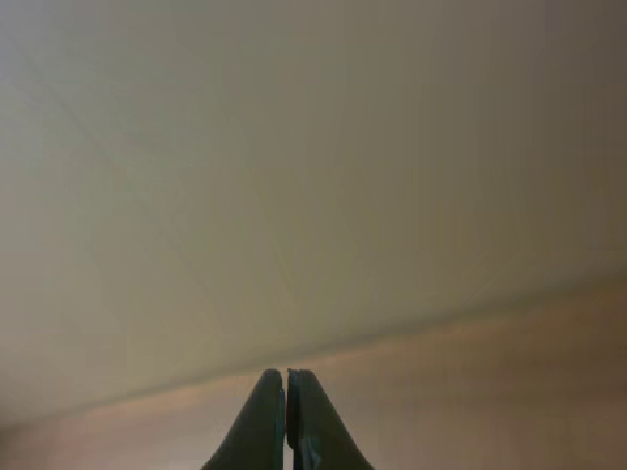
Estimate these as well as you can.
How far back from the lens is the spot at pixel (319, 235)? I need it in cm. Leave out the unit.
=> 50.3
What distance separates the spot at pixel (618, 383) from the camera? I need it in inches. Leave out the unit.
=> 16.1
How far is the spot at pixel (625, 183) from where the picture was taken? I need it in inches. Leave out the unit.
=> 16.4
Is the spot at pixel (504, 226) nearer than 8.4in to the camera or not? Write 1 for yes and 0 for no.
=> 0
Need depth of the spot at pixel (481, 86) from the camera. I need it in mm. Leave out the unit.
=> 381
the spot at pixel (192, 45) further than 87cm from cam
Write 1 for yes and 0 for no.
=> 0
